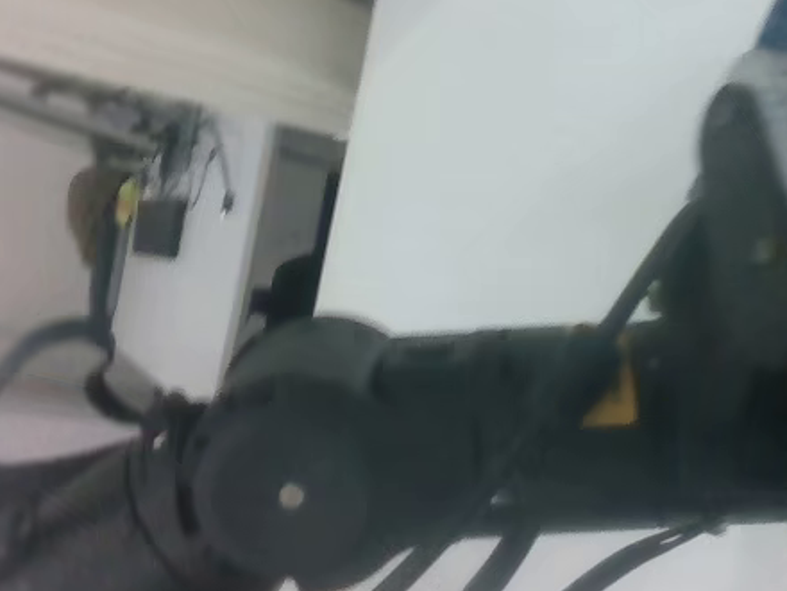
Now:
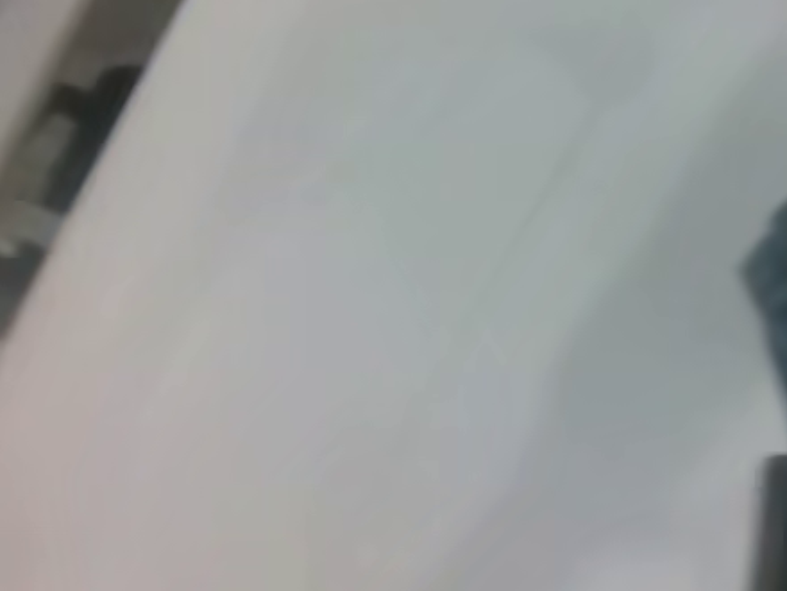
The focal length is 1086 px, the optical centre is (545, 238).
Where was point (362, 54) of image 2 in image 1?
[457, 211]
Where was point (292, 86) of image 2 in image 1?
[422, 243]
